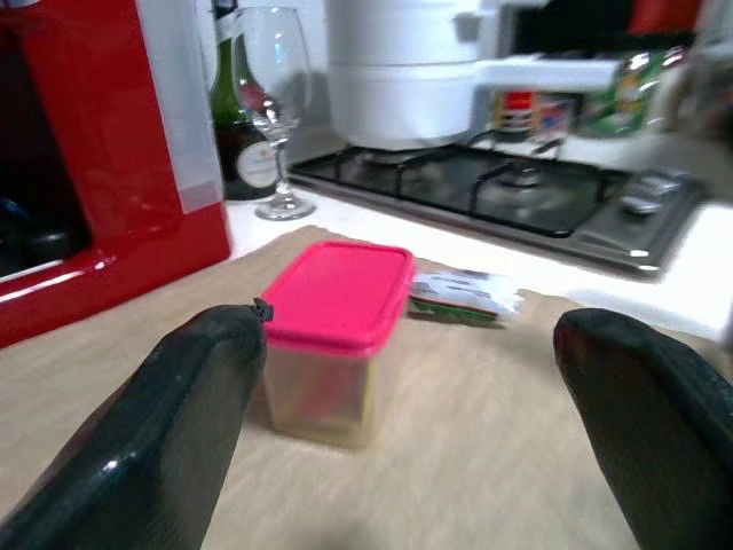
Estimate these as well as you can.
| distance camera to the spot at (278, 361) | 7.8 in |
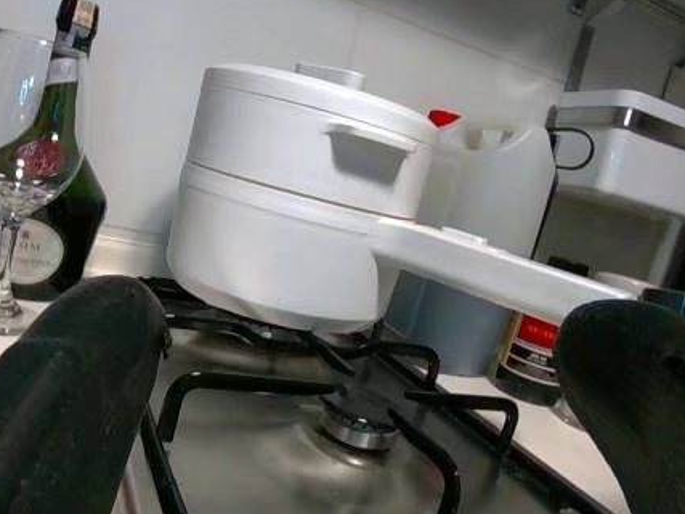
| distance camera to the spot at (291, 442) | 13.5 in |
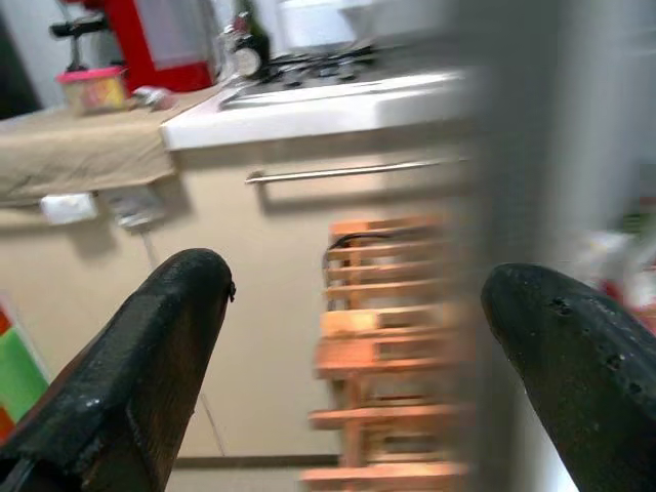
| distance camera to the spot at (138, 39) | 32.2 in |
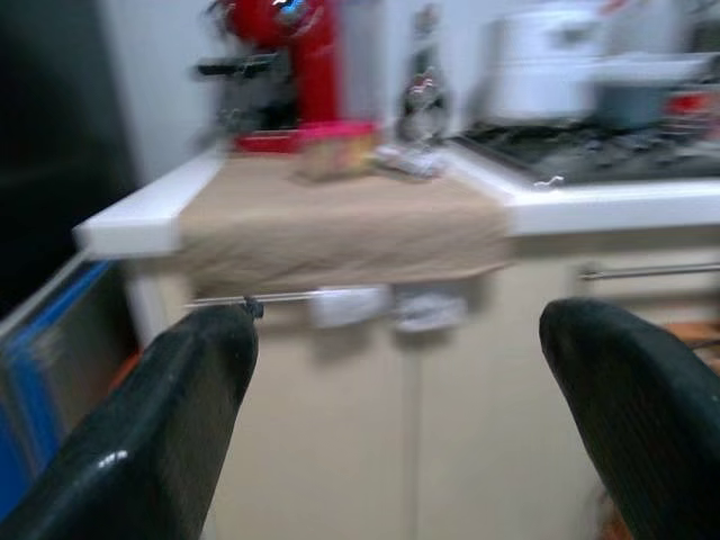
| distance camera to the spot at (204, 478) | 3.0 in |
